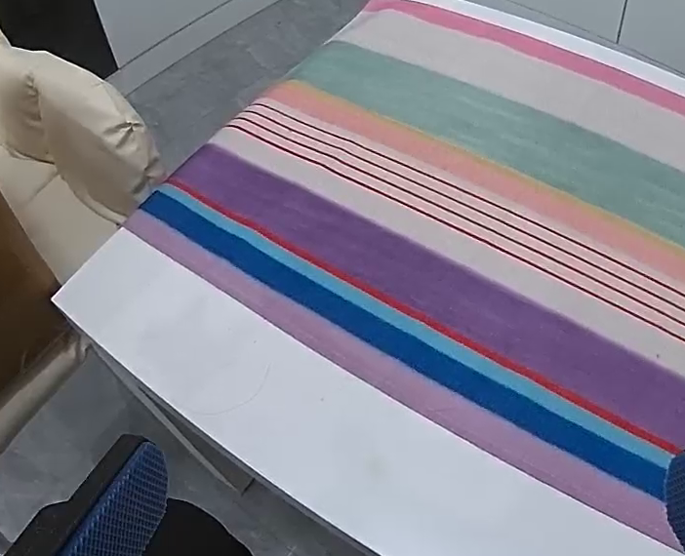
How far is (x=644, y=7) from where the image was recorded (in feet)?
3.495

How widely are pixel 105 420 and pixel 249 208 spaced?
604mm

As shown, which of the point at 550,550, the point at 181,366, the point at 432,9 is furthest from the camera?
the point at 432,9

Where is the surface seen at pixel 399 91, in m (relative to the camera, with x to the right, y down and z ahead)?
(0.051, -0.176, 0.545)

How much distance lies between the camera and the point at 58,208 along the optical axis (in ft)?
1.897

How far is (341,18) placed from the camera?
1473 mm

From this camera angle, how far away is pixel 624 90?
0.521m

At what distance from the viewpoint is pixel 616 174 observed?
45.9 cm

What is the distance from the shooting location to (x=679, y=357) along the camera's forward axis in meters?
0.357

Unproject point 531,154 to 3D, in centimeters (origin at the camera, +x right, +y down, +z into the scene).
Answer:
(15.8, -10.5, 48.1)

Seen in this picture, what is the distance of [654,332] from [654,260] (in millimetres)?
64

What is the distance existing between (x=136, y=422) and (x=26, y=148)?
1.539 feet

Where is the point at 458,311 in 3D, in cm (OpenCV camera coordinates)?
(7.8, 2.3, 40.0)

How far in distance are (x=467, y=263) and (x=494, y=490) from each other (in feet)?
0.541

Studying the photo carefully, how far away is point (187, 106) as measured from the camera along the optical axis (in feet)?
4.315

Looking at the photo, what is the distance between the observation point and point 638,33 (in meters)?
1.121

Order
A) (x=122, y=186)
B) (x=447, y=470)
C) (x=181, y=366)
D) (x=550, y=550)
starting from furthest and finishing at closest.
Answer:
1. (x=122, y=186)
2. (x=181, y=366)
3. (x=447, y=470)
4. (x=550, y=550)

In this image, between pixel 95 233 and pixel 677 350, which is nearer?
pixel 677 350

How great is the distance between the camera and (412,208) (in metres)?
0.457

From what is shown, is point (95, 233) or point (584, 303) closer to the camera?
point (584, 303)

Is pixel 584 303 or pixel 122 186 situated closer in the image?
pixel 584 303

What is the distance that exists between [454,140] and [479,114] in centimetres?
4.4

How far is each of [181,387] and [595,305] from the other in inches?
11.36
